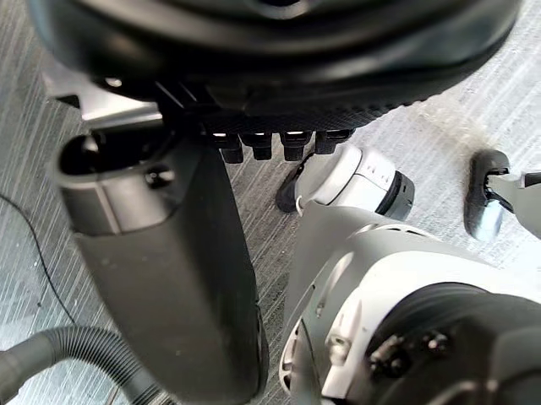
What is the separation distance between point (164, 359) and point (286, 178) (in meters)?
0.566

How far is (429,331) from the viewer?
0.078 m

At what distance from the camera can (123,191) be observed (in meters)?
0.046

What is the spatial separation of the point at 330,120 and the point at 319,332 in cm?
9.0

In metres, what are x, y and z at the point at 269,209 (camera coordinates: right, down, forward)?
(-0.015, 0.008, 0.639)

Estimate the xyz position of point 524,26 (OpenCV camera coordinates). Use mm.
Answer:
(503, -364, 488)

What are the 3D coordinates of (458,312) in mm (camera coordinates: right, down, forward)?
(56, 32, 77)

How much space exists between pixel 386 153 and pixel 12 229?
43.89 inches

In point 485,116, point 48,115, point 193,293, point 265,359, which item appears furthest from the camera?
point 48,115

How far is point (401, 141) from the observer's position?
563 millimetres

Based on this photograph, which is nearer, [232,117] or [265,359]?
[232,117]

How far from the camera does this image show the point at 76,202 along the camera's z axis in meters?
0.045

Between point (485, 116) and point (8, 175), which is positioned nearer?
point (485, 116)

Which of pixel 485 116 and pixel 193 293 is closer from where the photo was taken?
pixel 193 293

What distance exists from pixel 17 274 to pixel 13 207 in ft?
0.743

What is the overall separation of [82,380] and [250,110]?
1.245m

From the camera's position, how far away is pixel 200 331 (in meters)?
0.062

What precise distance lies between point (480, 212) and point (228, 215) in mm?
639

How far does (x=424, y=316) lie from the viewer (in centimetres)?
8.4

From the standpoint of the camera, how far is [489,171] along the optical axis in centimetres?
50.0

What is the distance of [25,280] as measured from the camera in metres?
0.812

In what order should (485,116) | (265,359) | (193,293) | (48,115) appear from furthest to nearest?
(48,115)
(485,116)
(265,359)
(193,293)

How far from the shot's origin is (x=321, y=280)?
0.461 ft
